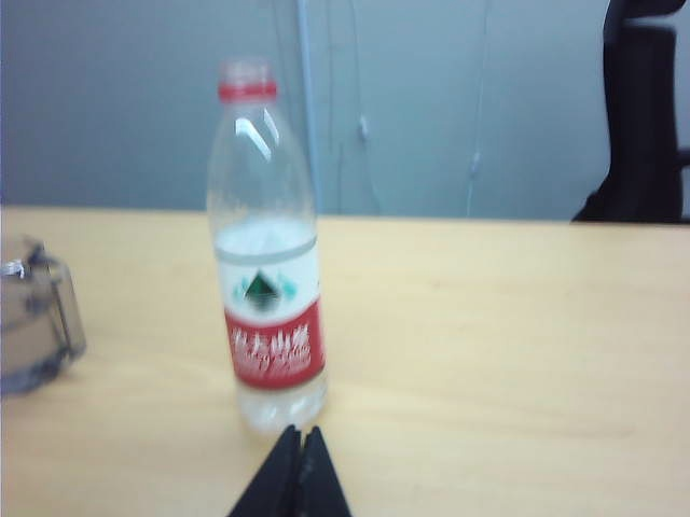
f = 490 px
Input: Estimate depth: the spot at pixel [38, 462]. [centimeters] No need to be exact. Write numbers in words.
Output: Thirty-two centimetres
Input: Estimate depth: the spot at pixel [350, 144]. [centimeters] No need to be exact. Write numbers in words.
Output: One hundred eighty-six centimetres
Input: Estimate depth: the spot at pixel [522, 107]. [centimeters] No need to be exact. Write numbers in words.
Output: One hundred sixty-eight centimetres
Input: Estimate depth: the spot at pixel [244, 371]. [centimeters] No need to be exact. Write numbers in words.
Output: Thirty-one centimetres
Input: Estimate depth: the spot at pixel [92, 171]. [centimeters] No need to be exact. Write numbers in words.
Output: Two hundred nine centimetres
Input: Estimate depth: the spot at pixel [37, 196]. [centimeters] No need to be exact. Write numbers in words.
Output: Two hundred twenty centimetres
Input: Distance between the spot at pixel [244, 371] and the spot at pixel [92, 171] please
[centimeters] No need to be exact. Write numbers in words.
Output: Two hundred eleven centimetres
